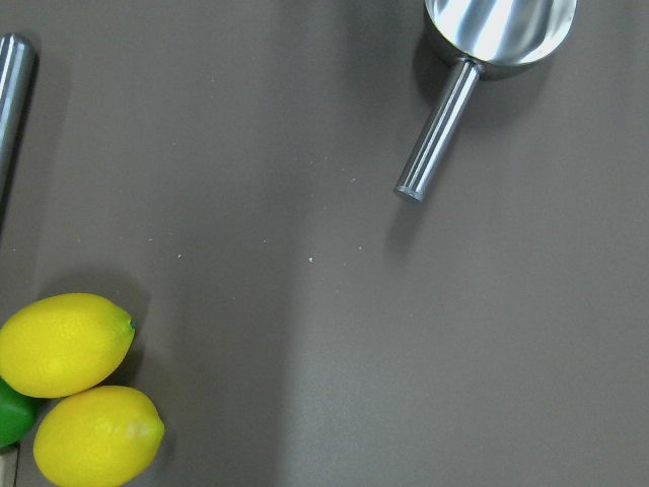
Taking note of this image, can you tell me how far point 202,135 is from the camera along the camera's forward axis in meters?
0.345

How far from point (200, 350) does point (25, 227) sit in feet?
0.529

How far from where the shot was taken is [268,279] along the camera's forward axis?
13.55 inches

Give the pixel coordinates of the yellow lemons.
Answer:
(66, 344)

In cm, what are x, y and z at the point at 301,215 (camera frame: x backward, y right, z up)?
(-34.2, -1.8, 1.9)

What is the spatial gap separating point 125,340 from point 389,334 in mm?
184

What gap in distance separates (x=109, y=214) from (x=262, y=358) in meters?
0.156

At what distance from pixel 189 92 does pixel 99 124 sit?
71 mm

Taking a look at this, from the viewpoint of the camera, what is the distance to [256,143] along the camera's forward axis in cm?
34.3

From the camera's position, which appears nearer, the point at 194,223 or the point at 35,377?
the point at 35,377

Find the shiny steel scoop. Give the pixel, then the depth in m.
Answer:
[477, 62], 0.289 m

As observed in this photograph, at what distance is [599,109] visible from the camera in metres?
0.331

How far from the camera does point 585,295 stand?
33.3cm

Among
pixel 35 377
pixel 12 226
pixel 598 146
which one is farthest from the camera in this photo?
pixel 12 226

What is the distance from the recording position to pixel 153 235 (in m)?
0.348

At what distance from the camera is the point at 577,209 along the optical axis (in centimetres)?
33.3

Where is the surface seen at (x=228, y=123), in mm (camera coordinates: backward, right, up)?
(-344, -71, 87)

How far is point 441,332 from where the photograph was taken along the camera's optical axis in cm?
33.9

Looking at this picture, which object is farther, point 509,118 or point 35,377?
point 509,118
